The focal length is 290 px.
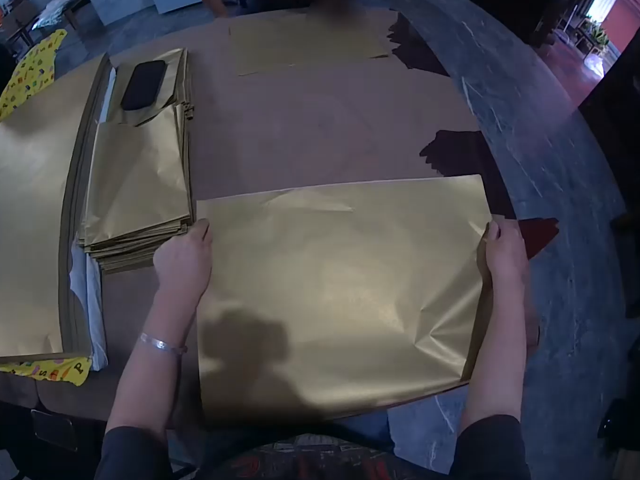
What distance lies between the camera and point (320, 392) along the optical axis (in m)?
0.339

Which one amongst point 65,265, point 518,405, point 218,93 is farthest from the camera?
point 218,93

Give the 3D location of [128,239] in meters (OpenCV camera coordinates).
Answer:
(-0.274, -0.005, 0.351)

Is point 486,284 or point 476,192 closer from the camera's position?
point 486,284

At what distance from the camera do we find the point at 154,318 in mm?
310

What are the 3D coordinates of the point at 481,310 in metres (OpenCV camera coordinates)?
(0.252, 0.103, 0.386)

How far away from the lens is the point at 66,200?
12.83 inches

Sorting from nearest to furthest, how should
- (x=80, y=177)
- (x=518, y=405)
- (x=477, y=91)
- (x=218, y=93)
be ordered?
(x=518, y=405)
(x=80, y=177)
(x=218, y=93)
(x=477, y=91)

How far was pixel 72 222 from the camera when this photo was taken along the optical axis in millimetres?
335

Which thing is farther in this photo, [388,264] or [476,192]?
[476,192]

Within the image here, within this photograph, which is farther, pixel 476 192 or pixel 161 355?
pixel 476 192

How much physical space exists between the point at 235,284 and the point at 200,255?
0.214 feet

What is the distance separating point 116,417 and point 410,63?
84.8 centimetres

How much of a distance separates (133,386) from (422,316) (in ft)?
1.302

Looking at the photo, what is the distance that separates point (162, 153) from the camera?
16.27 inches

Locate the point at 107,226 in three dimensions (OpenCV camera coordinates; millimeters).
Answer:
(-304, -25, 336)

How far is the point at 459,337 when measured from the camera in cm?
38.5

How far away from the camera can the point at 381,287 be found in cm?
40.9

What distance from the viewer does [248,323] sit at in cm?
36.6

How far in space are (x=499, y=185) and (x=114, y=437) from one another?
72.5 centimetres

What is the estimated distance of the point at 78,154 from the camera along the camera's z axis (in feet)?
1.205

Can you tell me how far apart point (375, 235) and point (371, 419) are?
303 millimetres

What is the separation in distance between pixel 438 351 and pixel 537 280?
2.786ft
